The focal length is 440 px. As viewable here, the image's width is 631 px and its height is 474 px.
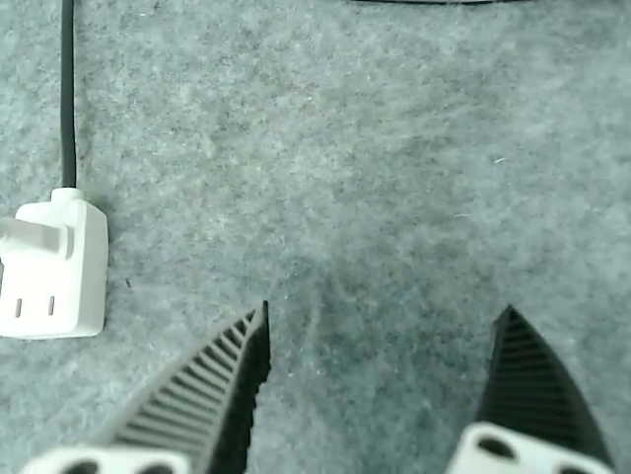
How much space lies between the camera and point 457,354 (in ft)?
0.465

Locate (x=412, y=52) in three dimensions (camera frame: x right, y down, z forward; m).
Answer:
(0.038, -0.072, 0.173)

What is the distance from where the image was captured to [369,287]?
0.497ft

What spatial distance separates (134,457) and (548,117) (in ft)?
0.520

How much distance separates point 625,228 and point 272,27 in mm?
152

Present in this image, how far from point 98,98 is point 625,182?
0.206 m

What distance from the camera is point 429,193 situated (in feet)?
0.511

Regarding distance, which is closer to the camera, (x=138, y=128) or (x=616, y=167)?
(x=616, y=167)

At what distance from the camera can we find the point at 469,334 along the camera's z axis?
0.143 m

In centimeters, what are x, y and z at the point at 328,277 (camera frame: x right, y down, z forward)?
(0.5, 1.4, 15.6)

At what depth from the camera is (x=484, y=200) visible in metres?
0.152

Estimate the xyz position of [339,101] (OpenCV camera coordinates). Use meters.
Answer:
(0.009, -0.053, 0.173)

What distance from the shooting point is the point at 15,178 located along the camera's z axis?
190mm

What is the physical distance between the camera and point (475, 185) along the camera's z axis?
0.504 ft

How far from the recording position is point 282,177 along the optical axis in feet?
0.555

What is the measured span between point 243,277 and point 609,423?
12.4 centimetres

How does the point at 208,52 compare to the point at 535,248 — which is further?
the point at 208,52

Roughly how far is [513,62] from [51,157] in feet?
0.617

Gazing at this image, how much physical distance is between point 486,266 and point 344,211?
0.168ft

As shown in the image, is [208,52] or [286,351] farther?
[208,52]

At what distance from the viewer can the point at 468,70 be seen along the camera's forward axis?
167mm
